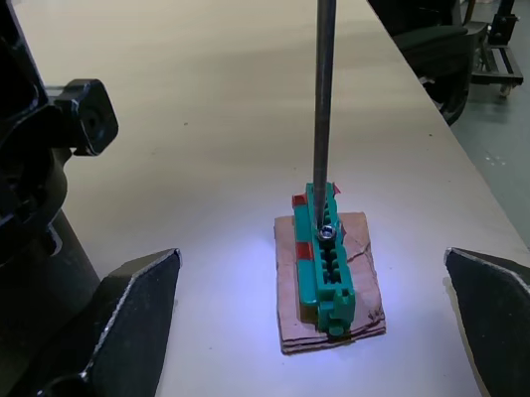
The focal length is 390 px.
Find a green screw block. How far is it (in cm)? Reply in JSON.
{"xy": [326, 288], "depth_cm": 8.8}
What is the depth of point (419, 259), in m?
0.114
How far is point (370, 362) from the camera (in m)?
0.092
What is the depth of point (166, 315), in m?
0.090
